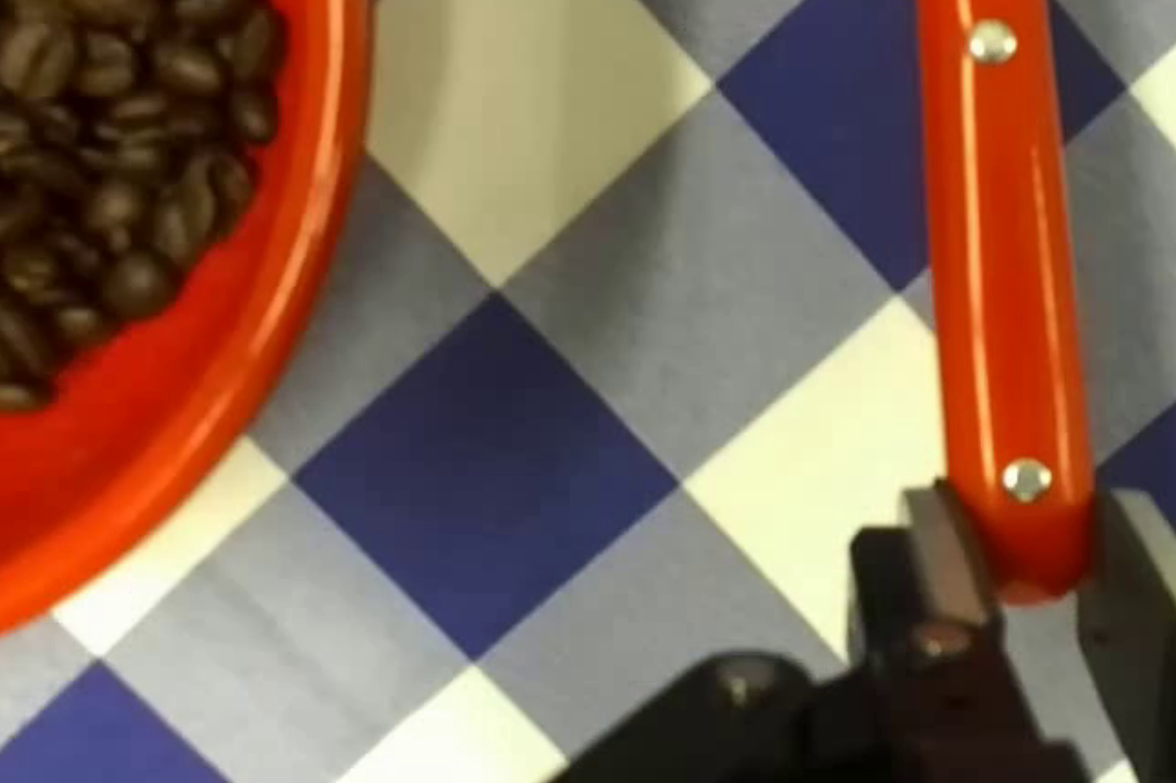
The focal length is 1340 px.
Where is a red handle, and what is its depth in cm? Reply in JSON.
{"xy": [988, 88], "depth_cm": 16.3}
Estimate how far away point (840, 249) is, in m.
0.197
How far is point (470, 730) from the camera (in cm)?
21.4
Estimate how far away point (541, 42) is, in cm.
19.0
